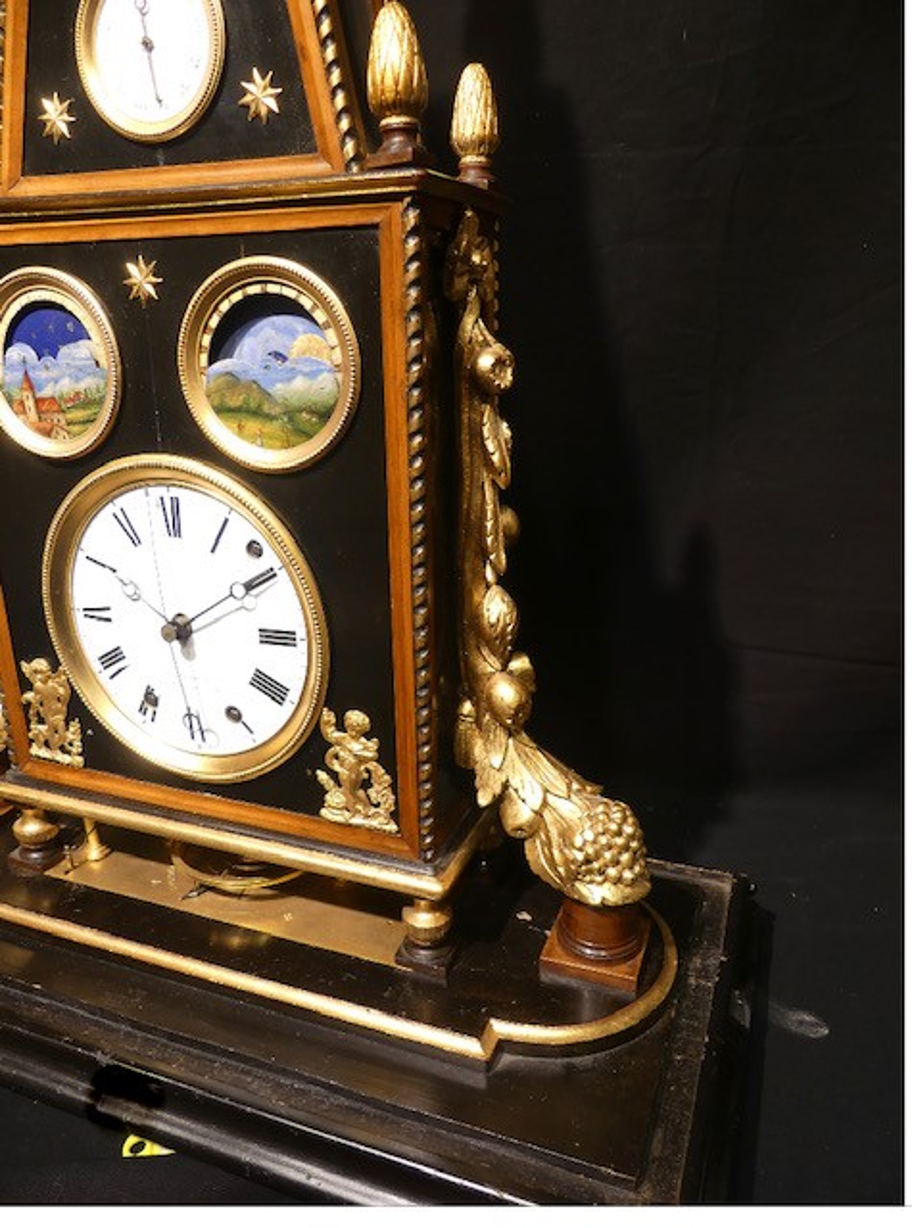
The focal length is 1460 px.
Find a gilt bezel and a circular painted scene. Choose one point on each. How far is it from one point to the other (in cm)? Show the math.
Gilt bezel: pixel (81, 662), depth ≈ 70.5 cm
Circular painted scene: pixel (269, 365), depth ≈ 61.4 cm
Offset across the image ≈ 16.5 cm
Depth offset = 70.5 − 61.4 = 9.1 cm
Total distance = √(offset across the image² + depth offset²) = √(16.5² + 9.1²) = 18.8 cm
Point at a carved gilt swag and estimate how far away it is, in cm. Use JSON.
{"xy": [488, 624], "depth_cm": 64.1}
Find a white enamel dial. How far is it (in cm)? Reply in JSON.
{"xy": [187, 618], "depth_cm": 66.6}
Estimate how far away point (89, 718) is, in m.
0.710
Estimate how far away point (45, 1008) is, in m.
0.664
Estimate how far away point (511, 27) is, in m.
0.765
